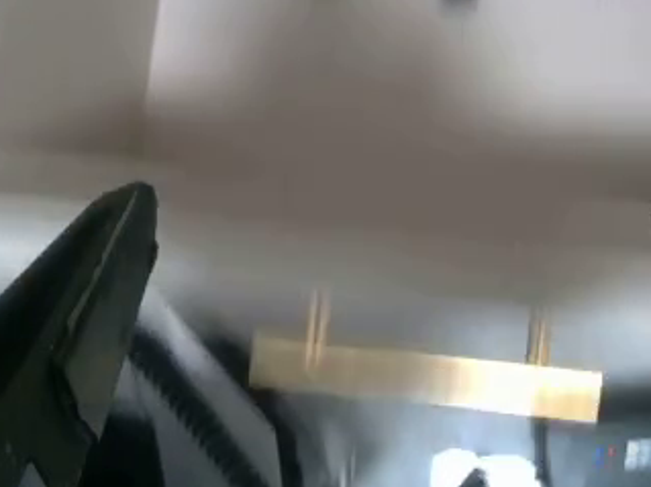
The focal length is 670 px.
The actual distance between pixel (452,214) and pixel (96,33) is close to 8 in.
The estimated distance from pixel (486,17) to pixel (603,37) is 3 in.
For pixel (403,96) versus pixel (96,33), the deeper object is pixel (403,96).
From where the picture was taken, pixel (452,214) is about 15 in away.
